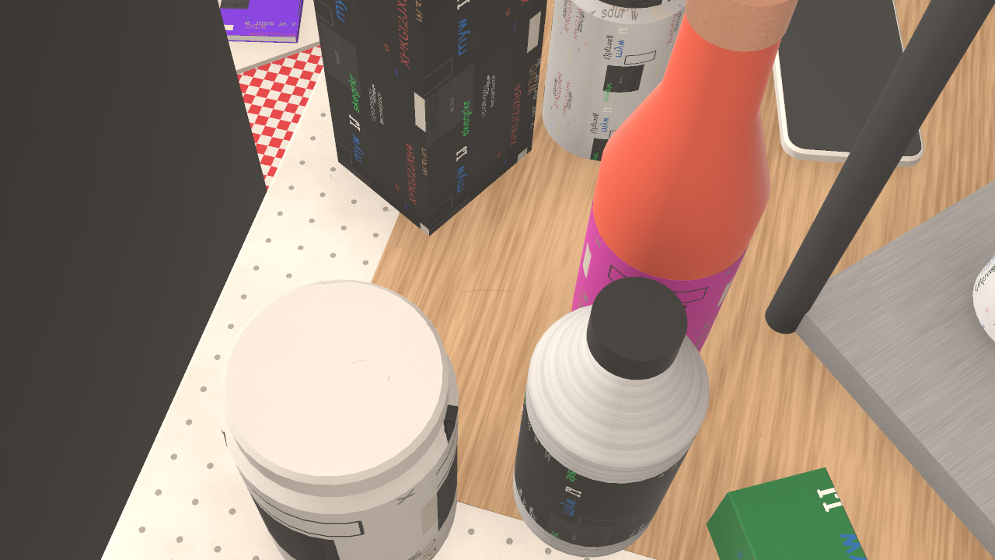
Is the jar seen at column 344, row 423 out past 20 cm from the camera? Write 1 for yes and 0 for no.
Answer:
1
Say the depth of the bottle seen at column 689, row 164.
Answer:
32.5 cm
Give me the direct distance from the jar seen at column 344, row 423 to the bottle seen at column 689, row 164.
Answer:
13.6 cm
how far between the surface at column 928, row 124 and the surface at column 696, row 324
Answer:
24.7 cm
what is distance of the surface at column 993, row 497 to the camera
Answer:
42.9 cm
